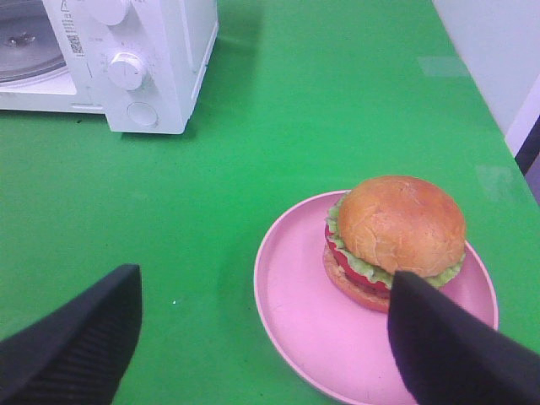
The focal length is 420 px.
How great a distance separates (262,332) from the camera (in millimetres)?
385

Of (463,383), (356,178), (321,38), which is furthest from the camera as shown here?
(321,38)

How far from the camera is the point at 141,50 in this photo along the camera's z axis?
1.438 feet

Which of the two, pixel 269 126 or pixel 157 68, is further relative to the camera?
pixel 269 126

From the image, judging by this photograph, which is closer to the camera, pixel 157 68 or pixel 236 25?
pixel 157 68

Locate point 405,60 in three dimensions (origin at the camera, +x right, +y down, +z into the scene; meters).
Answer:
(0.213, -0.201, 0.668)

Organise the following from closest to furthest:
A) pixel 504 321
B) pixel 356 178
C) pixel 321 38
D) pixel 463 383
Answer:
pixel 463 383 → pixel 504 321 → pixel 356 178 → pixel 321 38

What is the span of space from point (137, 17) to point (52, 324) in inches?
15.54

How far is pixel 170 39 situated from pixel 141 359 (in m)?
0.31

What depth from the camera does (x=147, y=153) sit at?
53.4 centimetres

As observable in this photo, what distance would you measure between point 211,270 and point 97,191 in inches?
6.88

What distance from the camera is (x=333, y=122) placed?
572mm

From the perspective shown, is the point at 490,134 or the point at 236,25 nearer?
the point at 490,134

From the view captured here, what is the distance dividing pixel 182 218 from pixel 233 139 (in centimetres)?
13.5

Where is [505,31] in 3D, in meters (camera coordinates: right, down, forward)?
(0.305, -0.202, 0.552)

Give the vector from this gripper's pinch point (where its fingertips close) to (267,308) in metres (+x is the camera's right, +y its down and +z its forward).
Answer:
(-0.003, 0.080, 0.269)

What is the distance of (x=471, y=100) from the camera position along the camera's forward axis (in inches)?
23.77

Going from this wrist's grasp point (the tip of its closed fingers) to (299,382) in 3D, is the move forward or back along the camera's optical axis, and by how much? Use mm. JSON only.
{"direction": "forward", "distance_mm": 237}

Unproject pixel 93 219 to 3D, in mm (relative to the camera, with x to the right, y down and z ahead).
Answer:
(-194, 35, 467)

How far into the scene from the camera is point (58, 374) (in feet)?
0.22

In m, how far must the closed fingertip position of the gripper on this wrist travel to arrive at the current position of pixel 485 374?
0.06

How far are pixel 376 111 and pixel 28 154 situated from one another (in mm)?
458

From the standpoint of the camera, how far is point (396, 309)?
120 millimetres

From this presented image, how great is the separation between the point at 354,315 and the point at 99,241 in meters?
0.27

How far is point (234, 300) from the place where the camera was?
405 millimetres

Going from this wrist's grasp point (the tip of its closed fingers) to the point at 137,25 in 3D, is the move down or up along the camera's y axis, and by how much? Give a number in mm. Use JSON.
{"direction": "up", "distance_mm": 191}

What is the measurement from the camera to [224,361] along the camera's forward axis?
368 millimetres
